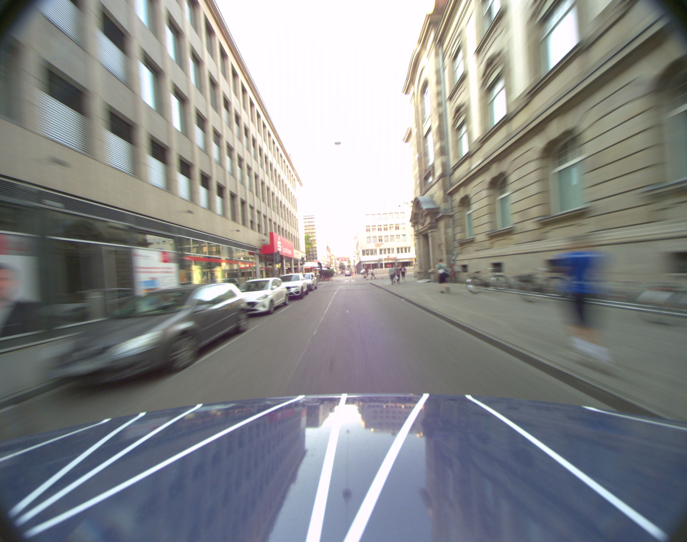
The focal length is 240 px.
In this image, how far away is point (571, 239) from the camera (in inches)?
320

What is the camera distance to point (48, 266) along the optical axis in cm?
630

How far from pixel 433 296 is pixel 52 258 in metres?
13.5

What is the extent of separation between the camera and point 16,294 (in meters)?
5.67

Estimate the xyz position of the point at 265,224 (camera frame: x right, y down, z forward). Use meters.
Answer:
(-8.09, -4.99, 24.46)

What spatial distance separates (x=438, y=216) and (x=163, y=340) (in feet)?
56.8

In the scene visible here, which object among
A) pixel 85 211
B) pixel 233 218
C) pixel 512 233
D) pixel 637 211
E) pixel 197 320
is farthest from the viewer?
pixel 233 218

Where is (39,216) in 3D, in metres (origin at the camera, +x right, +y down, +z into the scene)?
(-7.83, -1.48, 6.20)

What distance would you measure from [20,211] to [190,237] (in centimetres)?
648

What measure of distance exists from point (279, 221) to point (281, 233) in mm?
1386

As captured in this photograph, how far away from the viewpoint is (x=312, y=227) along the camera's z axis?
6947 centimetres

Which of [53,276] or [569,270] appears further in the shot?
[53,276]

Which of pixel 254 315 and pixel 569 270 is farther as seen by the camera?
pixel 254 315

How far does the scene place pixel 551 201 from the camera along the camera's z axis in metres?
9.18

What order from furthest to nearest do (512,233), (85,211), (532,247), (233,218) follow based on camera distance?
(233,218)
(512,233)
(532,247)
(85,211)

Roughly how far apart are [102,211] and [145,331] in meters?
6.59

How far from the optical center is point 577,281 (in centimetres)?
316

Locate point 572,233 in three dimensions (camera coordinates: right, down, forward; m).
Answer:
(7.66, -1.35, 8.13)

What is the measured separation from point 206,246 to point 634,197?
17939 millimetres

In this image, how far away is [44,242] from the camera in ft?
20.5

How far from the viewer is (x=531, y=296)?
7698mm

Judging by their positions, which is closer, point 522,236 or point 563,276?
point 563,276

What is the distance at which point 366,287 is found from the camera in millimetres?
23406
